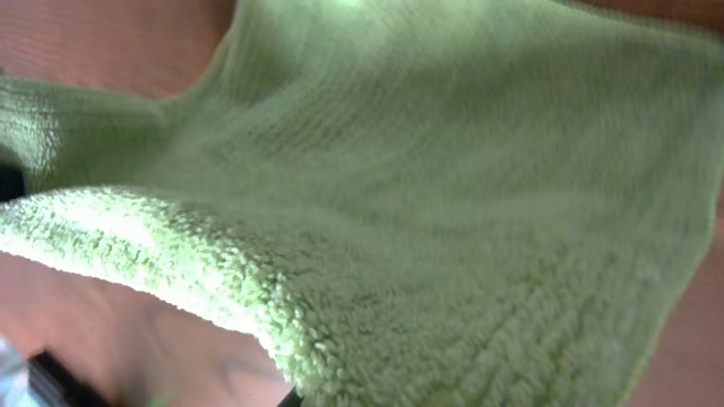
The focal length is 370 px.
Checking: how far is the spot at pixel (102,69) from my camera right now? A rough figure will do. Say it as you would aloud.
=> thirty-six centimetres
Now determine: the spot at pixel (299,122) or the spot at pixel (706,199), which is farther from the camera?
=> the spot at pixel (299,122)
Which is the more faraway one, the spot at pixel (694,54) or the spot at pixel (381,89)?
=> the spot at pixel (381,89)
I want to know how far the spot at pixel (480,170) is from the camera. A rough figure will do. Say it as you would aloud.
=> nineteen centimetres
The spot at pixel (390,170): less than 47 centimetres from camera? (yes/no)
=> yes
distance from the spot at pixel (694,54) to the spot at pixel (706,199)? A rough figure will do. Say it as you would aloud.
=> six centimetres
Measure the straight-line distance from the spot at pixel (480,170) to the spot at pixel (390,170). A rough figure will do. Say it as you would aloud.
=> five centimetres
